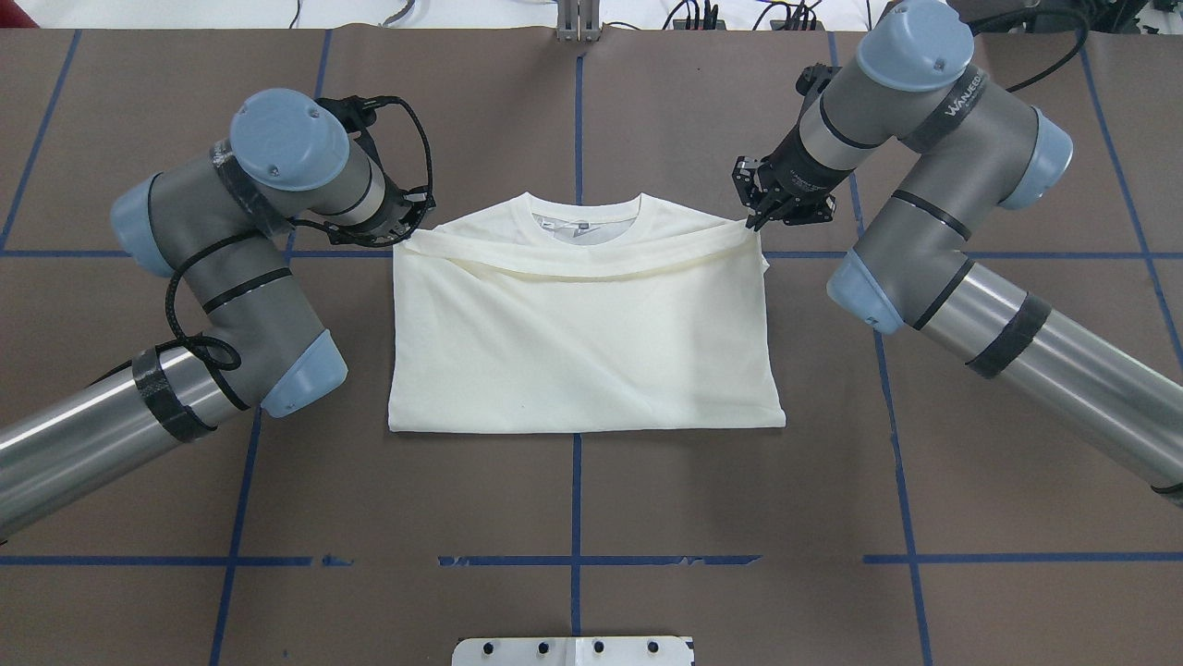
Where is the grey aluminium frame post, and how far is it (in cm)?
(578, 19), 98.9 cm
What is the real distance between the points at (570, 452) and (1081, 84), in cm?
99.0
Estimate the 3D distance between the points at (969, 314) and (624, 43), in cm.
71.5
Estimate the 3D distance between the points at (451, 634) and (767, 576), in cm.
36.9
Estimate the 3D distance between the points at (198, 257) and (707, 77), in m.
0.783
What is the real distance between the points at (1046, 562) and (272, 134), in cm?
92.5
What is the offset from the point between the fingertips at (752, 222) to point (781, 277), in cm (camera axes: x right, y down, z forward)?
5.7, 6.4, 7.1
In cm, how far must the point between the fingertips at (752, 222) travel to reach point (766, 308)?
11.2
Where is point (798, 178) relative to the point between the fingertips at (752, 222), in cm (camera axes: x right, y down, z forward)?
0.8, -1.8, -15.7
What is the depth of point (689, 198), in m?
0.933
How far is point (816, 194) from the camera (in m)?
0.678
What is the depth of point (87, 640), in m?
0.716
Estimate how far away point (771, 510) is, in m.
0.785
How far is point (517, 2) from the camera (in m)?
1.203
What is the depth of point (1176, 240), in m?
0.915
